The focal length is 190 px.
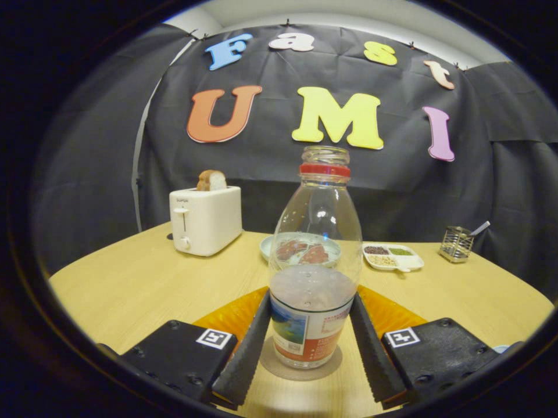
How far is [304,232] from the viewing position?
0.10 meters

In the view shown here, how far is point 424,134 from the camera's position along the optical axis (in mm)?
576

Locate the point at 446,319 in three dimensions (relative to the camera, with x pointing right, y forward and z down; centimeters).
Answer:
(8.3, 5.1, 6.6)

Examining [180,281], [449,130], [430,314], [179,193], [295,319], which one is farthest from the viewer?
[449,130]

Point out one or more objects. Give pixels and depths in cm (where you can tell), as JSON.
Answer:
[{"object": "bottle", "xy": [315, 273], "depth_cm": 9.7}, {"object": "white toaster", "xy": [204, 220], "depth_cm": 39.1}, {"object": "wire holder", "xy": [456, 244]}, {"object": "table", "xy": [123, 284]}, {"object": "round coaster", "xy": [305, 375]}, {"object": "pale plate", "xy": [268, 244]}]

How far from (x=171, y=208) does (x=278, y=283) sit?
38.6cm

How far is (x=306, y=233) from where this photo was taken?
0.10 meters

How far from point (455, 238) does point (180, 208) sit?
725mm

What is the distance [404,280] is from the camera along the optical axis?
0.981 ft

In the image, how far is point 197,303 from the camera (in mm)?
250

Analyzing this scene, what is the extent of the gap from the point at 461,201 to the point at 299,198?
0.95 metres

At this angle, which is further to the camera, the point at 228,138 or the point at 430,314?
the point at 228,138

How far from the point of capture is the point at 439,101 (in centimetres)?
53.3

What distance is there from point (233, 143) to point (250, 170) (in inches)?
5.69

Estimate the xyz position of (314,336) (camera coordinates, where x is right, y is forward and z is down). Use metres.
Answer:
(0.019, 0.097, 0.096)

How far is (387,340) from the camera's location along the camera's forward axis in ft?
0.18

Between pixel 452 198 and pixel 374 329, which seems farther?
pixel 452 198

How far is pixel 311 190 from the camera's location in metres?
0.11
